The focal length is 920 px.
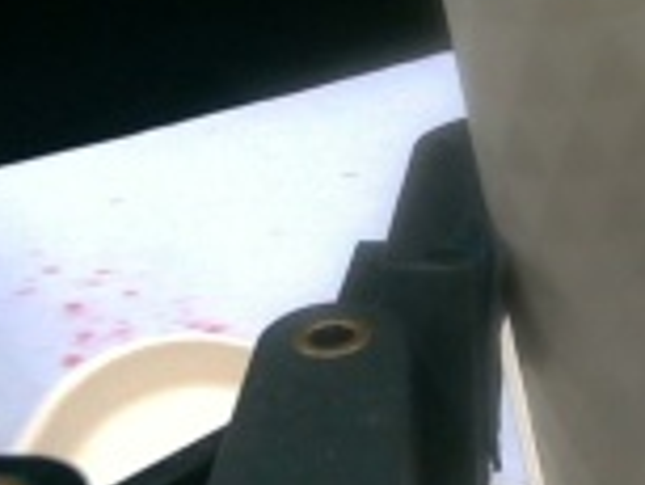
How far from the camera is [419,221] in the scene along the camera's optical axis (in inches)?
3.36

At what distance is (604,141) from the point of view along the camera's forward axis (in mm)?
71

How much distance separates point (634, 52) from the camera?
0.214 ft

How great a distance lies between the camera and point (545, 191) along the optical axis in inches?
3.01

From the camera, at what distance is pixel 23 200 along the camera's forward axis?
36.4cm

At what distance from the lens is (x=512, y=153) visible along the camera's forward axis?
0.251ft

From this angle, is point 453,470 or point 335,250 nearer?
point 453,470

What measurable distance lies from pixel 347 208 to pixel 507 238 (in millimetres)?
260

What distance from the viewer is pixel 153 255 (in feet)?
1.087

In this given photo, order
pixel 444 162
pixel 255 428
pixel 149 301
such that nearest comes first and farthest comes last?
pixel 255 428, pixel 444 162, pixel 149 301

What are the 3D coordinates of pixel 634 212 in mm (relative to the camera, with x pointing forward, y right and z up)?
(74, 26, 2)

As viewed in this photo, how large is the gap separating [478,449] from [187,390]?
181 millimetres

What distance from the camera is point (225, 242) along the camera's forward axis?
0.334m

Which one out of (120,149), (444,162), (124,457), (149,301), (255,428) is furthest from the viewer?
(120,149)

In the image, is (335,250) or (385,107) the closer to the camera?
(335,250)

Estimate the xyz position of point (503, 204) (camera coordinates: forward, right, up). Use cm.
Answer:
(8.3, 1.7, 0.3)

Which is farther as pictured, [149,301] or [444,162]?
[149,301]

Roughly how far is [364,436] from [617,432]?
0.133 ft

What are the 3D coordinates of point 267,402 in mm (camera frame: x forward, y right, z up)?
(68, -3, -11)

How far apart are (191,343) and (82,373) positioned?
0.026 metres

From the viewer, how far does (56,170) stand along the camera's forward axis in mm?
381

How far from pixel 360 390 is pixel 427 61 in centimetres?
38.4

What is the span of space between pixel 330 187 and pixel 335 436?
0.963 feet
